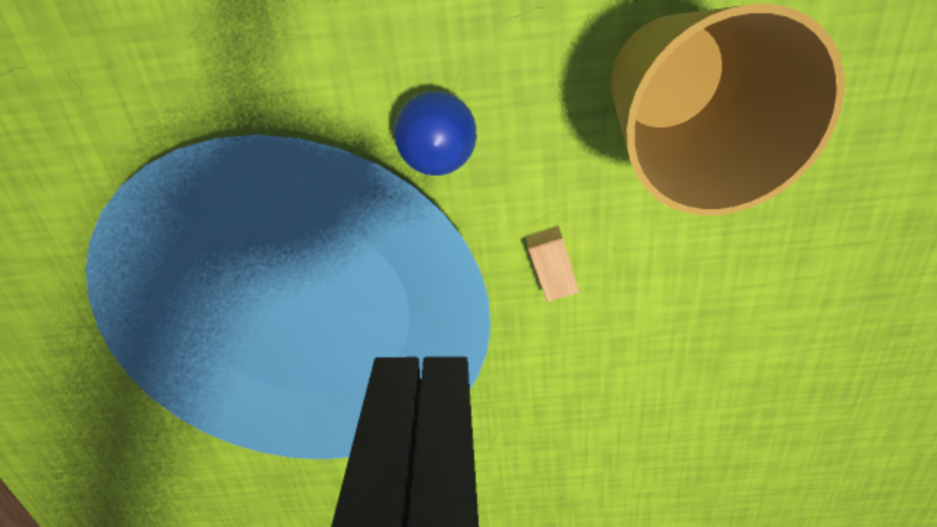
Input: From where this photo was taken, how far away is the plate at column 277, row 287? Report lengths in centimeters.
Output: 35.1 cm
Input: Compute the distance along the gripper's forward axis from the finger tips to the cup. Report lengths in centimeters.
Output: 18.8 cm
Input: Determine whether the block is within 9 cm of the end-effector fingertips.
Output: no
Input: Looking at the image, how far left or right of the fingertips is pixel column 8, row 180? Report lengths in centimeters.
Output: 25.4 cm left
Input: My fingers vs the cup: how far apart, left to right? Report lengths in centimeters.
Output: 14.4 cm right
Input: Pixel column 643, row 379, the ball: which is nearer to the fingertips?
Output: the ball
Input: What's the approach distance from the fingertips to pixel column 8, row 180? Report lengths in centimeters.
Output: 20.4 cm
